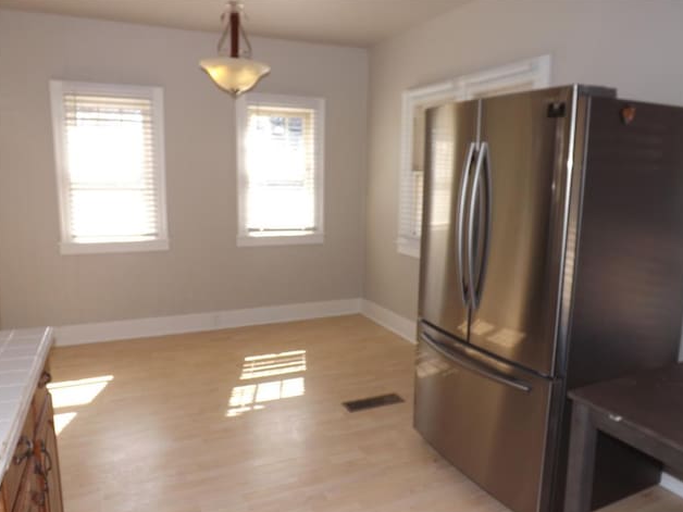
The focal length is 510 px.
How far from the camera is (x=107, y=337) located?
14.7ft

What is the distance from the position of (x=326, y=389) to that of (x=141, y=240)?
2216mm

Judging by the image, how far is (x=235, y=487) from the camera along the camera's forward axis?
2424 millimetres

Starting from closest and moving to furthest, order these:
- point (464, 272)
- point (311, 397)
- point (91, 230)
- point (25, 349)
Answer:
1. point (25, 349)
2. point (464, 272)
3. point (311, 397)
4. point (91, 230)

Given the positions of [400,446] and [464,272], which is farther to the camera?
[400,446]

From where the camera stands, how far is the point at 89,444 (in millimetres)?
2777

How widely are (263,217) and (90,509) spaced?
309 cm

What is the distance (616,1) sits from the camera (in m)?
2.67

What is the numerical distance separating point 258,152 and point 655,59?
10.7 feet

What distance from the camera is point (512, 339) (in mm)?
2109

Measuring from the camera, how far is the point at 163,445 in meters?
2.79

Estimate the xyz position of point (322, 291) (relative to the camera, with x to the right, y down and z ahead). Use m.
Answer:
(-0.20, 0.38, 5.30)

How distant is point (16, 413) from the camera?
3.92 feet

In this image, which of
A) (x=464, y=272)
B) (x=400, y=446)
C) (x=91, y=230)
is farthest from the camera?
(x=91, y=230)

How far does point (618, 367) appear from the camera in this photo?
2.10 m

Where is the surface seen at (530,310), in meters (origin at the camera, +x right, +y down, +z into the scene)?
(0.75, 0.22, 2.02)

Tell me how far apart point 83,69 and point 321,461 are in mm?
3628

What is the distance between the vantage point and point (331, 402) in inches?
130

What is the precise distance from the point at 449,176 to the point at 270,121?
9.26ft

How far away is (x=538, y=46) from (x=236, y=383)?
3007 mm

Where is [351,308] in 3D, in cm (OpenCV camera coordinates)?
(11, 56, 544)

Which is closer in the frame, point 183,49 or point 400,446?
point 400,446

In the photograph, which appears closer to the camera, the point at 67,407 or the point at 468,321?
the point at 468,321
